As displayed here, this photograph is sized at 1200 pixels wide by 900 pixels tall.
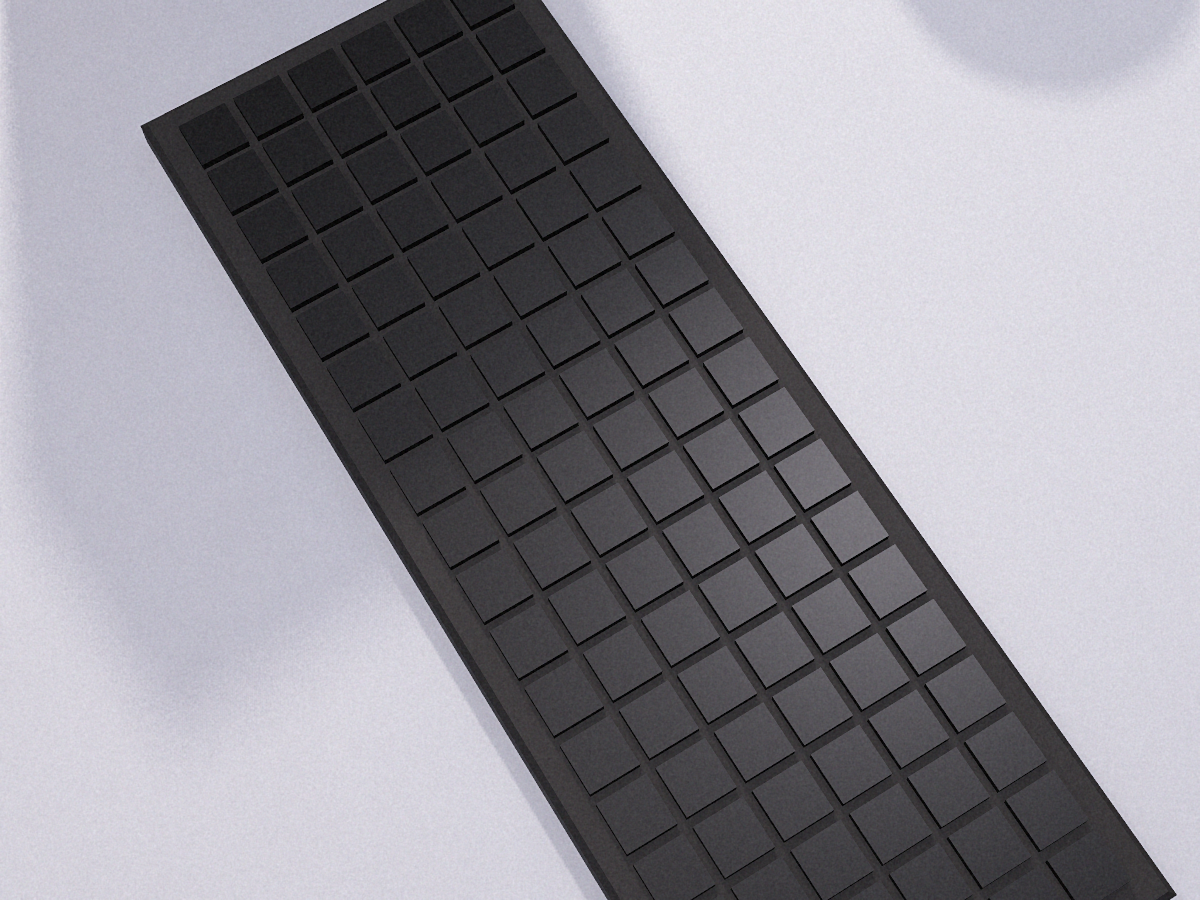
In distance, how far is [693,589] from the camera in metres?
0.58

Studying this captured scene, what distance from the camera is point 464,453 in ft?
1.95

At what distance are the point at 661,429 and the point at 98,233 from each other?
0.19m

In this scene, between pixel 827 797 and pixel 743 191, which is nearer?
pixel 827 797

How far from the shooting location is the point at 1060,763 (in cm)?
56.3

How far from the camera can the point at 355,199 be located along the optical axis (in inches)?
24.62

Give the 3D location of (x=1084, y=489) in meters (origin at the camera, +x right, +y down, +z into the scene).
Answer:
(0.143, 0.012, 0.608)

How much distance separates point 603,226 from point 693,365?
5.3cm

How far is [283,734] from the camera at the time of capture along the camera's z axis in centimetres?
58.1

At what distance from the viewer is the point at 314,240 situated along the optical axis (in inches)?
24.55

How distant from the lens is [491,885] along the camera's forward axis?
0.57m

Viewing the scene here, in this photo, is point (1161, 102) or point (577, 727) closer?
point (577, 727)

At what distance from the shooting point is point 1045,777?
559mm

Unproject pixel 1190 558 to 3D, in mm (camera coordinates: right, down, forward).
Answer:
(172, 32, 600)

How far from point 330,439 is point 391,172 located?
0.09m

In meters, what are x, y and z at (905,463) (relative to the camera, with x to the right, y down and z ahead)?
(0.091, 0.004, 0.611)

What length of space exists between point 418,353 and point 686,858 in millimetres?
167

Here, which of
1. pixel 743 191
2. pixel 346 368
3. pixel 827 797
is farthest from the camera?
pixel 743 191

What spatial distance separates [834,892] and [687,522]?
0.364 feet

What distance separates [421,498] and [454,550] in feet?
0.06

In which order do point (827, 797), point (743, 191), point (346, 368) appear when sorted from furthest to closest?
point (743, 191), point (346, 368), point (827, 797)

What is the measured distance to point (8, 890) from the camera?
1.856 feet
